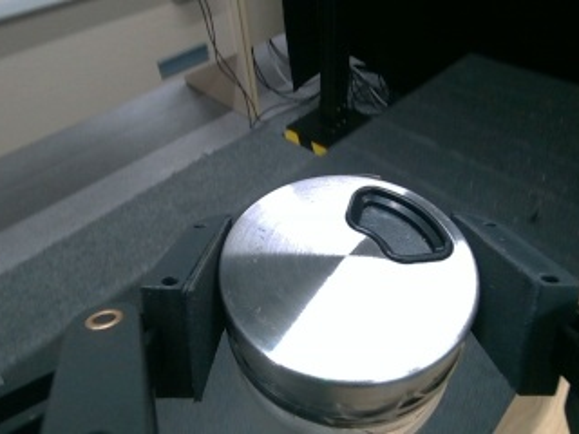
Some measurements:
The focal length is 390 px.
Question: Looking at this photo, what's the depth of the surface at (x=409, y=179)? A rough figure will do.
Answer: about 36 centimetres

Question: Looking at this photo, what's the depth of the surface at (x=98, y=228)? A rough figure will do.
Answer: about 155 centimetres

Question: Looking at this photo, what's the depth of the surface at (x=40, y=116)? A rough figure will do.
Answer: about 149 centimetres

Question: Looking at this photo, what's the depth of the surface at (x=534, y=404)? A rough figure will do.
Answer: about 40 centimetres

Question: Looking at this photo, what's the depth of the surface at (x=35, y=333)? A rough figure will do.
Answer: about 123 centimetres

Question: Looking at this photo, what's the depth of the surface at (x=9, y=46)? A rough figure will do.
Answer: about 132 centimetres

